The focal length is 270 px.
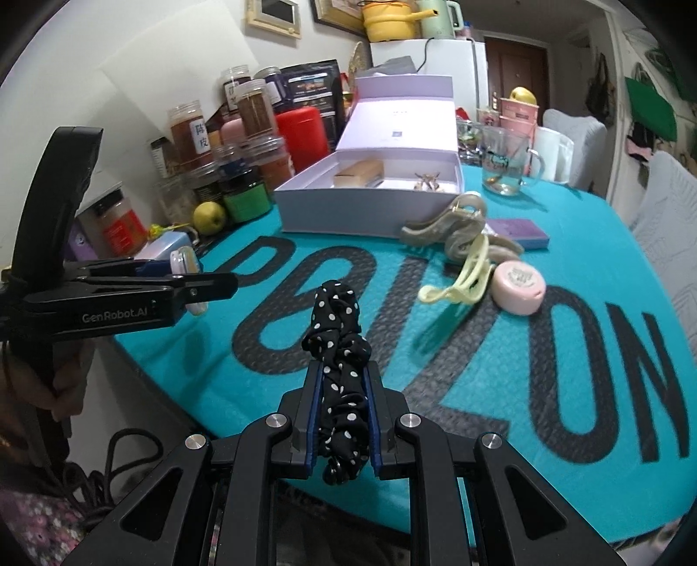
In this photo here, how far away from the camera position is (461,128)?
608 mm

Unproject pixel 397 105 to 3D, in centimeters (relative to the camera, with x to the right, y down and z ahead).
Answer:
(11.8, -41.5, 46.5)

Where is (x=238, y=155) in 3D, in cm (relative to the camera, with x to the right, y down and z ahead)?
(-18.5, -25.2, 40.3)

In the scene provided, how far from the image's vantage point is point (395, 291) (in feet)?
0.736

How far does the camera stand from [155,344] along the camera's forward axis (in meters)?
0.209

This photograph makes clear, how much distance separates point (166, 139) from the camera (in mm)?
330

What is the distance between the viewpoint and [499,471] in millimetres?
48

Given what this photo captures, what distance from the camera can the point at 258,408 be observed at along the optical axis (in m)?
0.155

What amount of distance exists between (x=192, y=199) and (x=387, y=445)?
1.558 ft

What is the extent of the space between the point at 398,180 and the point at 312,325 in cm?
39.3

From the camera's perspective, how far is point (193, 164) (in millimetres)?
347

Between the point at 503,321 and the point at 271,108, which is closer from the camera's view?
the point at 503,321

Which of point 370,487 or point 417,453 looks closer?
point 417,453

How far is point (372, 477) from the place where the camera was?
11.6 centimetres

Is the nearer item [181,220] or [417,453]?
[417,453]

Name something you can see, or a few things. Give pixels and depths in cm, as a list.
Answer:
- case (185, 261): 15.3 cm
- box (362, 209): 28.1 cm
- scrunchie (338, 335): 11.6 cm

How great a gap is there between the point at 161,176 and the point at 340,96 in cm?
41.3

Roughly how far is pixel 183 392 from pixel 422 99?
0.659 meters
